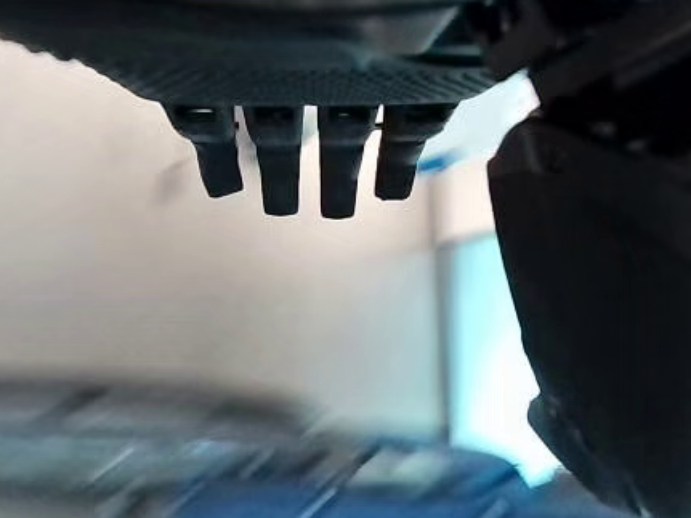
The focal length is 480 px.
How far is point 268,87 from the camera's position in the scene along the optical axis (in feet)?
0.26

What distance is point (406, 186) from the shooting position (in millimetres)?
172

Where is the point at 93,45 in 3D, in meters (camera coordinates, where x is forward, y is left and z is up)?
(0.058, 0.031, 0.026)

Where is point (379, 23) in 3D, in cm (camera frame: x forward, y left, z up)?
(5.8, -0.4, 2.7)

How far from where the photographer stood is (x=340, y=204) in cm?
18.6

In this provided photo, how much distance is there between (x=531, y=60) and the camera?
0.190ft

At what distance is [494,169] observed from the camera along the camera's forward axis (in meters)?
0.07

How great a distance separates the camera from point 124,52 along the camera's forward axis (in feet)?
0.20

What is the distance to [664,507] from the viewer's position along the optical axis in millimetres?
69

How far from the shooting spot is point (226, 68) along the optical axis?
0.07m

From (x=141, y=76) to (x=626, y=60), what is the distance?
0.06 metres

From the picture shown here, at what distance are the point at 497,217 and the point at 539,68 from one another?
1.9 centimetres

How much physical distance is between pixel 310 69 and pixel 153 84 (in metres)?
0.03

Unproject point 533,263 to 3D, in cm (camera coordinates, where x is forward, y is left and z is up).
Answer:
(6.5, -2.5, -0.1)

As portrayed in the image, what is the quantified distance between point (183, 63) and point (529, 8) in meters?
0.04

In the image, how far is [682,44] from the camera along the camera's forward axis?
1.99 inches
